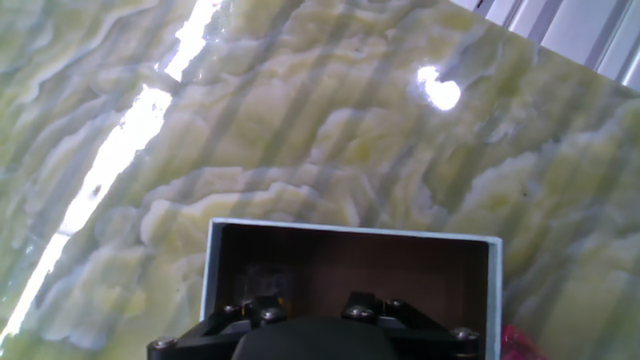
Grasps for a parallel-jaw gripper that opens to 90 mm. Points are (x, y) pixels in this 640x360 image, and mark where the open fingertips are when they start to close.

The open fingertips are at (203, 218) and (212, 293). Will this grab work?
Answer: No

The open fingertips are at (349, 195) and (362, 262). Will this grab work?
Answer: Yes

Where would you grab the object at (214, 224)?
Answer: [[354, 208], [355, 249]]

